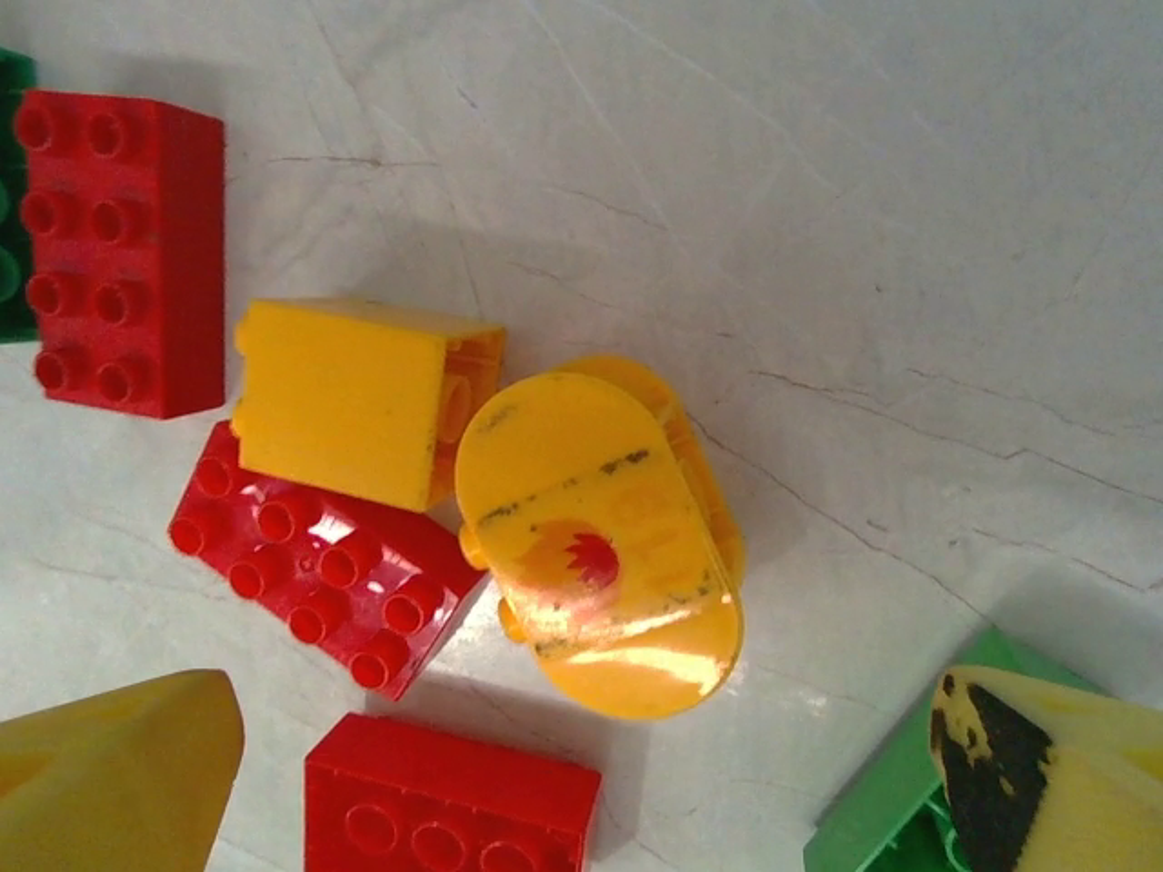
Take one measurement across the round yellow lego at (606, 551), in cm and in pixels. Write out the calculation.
Real size ≈ 6.2 cm
Edge pixels: (527, 381), (681, 710)
Size in pixels = sqrt((681 - 527)^2 + (710 - 381)^2) = 363 px
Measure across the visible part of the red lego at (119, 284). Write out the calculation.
Real size ≈ 6.2 cm
Edge pixels: (119, 97), (119, 409)
Size in pixels = 409 - 97 = 312 px
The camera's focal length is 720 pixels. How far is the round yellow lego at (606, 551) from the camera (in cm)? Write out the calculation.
Distance from the camera = focal length * real size / size in pixels = 720 * 6.2 / 363 = 12.3 cm
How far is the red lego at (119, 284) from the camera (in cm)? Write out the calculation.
Distance from the camera = focal length * real size / size in pixels = 720 * 6.2 / 312 = 14.3 cm
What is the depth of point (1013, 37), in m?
0.118
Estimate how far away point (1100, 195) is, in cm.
12.0
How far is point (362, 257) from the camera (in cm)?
15.3
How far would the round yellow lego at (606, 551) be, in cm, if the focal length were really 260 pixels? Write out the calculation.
Distance from the camera = focal length * real size / size in pixels = 260 * 6.2 / 363 = 4.4 cm
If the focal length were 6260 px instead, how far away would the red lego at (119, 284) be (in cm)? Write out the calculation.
Distance from the camera = focal length * real size / size in pixels = 6260 * 6.2 / 312 = 124.4 cm
